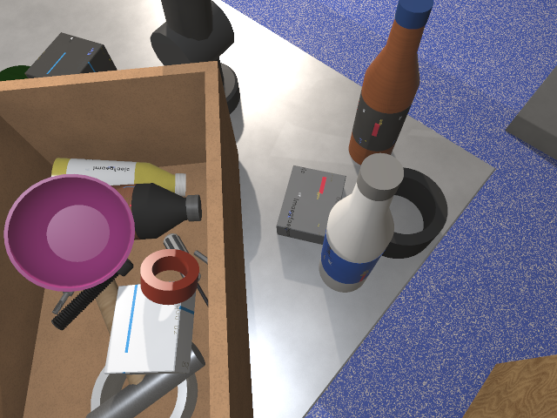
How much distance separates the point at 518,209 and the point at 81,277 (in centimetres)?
124.1

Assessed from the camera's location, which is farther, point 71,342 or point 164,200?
point 71,342

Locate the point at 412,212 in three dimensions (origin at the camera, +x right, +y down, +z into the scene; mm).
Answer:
(176, 5, 508)

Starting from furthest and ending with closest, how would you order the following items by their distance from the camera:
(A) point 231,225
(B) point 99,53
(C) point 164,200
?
(B) point 99,53, (C) point 164,200, (A) point 231,225

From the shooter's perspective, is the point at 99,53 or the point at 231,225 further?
the point at 99,53

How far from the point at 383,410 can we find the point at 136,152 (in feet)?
2.842

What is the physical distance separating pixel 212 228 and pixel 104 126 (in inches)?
9.24

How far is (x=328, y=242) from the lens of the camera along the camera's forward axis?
0.370 metres

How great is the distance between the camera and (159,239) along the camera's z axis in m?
0.501

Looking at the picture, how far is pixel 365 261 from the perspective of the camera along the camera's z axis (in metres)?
0.359

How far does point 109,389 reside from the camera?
1.303 feet

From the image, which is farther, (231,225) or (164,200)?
(164,200)

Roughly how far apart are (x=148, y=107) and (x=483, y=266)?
1.046 metres

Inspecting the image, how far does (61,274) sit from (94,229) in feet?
0.173

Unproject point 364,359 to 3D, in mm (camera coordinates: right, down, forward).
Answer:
(226, 397, 1027)

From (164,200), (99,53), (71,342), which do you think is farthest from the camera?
(99,53)

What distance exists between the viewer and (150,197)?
16.22 inches

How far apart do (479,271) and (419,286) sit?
0.598ft

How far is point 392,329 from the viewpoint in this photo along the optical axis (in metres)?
1.057

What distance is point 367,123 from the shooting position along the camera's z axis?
0.464 m

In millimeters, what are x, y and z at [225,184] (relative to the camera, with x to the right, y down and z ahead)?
(-50, -24, 371)

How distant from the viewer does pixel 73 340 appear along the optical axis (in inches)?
17.72

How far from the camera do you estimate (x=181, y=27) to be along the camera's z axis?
45.0 centimetres
